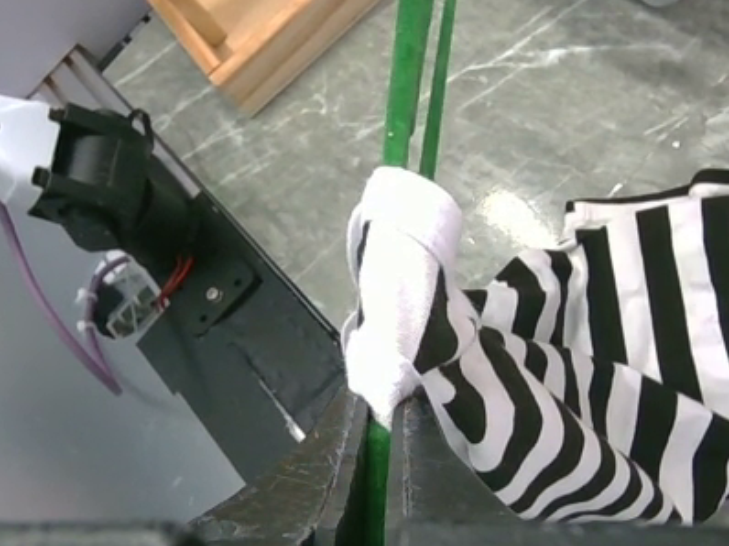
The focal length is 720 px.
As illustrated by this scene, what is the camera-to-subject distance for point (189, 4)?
0.67m

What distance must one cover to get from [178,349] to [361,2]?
33.0cm

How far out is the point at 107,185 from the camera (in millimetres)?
510

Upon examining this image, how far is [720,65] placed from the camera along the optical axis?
1.586 ft

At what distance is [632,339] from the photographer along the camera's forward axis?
1.379 ft

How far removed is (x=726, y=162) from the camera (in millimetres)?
458

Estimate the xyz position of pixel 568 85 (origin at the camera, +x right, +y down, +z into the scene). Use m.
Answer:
(0.151, -0.138, 0.529)

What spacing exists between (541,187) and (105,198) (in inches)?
11.95

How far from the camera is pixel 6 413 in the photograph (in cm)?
64.8

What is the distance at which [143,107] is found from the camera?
2.365 ft

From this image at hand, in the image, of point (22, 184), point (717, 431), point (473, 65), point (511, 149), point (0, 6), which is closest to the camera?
point (717, 431)

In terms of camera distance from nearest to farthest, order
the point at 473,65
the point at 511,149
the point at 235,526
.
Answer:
the point at 235,526 → the point at 511,149 → the point at 473,65

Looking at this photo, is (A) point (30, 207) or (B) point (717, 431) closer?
(B) point (717, 431)

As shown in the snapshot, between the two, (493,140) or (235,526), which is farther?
(493,140)

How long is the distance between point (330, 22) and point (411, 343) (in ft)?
1.80

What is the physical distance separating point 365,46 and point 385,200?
1.703 feet

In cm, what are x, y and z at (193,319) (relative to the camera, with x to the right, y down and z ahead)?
(-13.8, 3.8, 58.9)

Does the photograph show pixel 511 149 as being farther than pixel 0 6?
No

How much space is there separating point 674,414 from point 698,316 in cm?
7.0

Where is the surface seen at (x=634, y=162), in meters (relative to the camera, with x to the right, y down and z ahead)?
(0.185, -0.076, 0.485)

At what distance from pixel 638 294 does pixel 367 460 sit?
14.41 inches

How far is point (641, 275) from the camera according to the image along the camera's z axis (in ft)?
1.40

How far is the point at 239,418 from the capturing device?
0.54m
